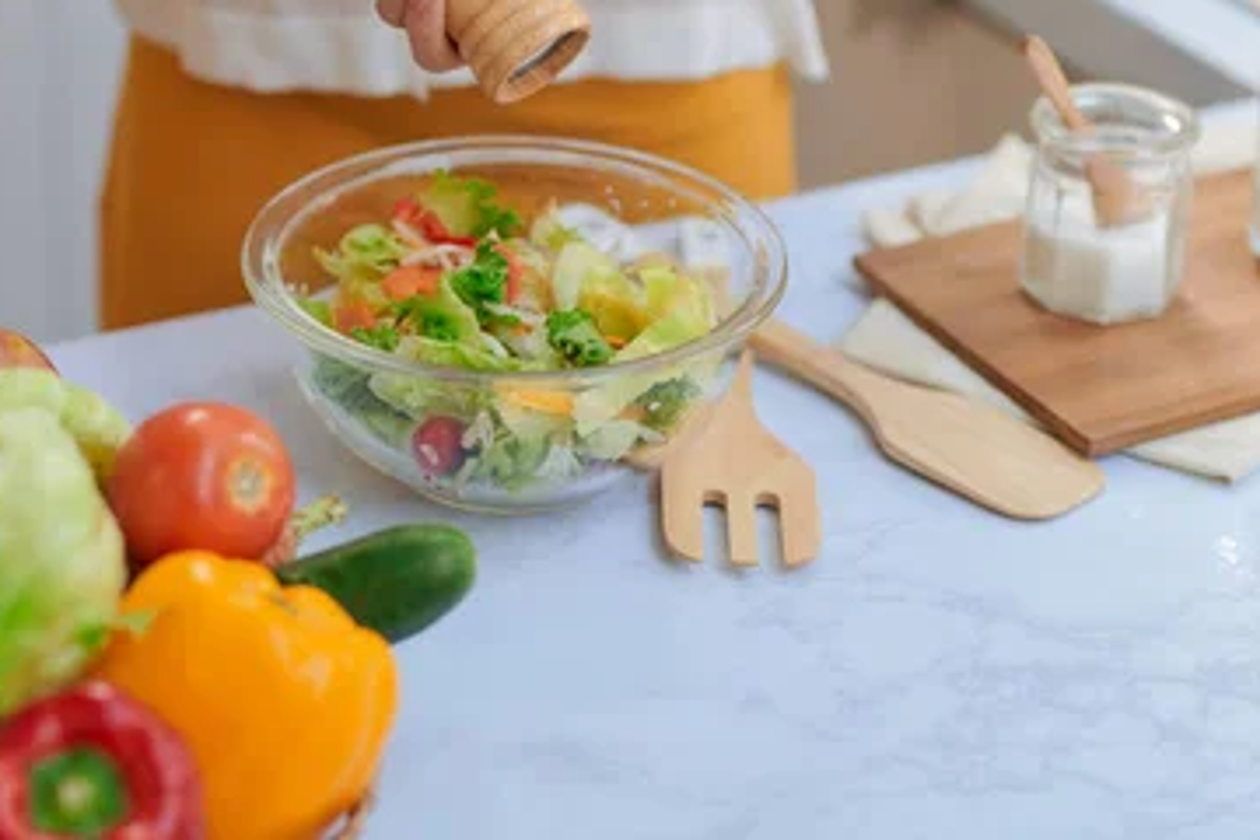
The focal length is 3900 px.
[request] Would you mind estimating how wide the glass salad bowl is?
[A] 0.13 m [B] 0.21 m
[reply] [B] 0.21 m
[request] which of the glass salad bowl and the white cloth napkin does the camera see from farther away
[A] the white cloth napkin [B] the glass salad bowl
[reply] [A] the white cloth napkin
